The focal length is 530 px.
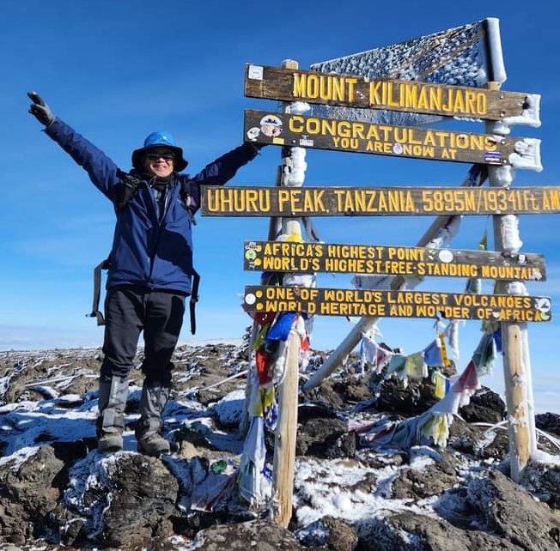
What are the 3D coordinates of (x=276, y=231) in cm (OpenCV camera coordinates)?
(-3, -43, 516)

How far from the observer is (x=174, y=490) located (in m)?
4.46

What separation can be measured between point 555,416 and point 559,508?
2495 mm

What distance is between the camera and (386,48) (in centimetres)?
575

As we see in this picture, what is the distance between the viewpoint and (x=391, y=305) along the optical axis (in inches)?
185

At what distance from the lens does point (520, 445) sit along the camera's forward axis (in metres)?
4.75

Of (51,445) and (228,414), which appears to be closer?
(51,445)

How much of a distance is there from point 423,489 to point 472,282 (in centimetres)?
201

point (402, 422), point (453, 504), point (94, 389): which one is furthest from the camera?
point (94, 389)

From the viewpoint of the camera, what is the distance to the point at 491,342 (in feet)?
16.9

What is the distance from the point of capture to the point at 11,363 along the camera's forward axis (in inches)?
636

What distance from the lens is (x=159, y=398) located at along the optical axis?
5023 millimetres

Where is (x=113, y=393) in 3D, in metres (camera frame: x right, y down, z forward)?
(-1.50, 1.07, 4.79)

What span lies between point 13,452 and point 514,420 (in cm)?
483

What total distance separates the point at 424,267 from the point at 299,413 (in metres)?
2.39

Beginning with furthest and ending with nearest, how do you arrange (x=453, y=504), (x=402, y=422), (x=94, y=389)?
(x=94, y=389)
(x=402, y=422)
(x=453, y=504)

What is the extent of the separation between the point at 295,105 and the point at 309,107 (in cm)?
15

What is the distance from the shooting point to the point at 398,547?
3.71 metres

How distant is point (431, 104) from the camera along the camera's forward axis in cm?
507

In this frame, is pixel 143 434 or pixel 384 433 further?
pixel 384 433

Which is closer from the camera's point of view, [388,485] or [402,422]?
[388,485]

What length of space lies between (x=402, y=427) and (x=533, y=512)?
1.75m

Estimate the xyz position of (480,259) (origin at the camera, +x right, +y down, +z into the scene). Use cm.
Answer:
(186, -15, 490)
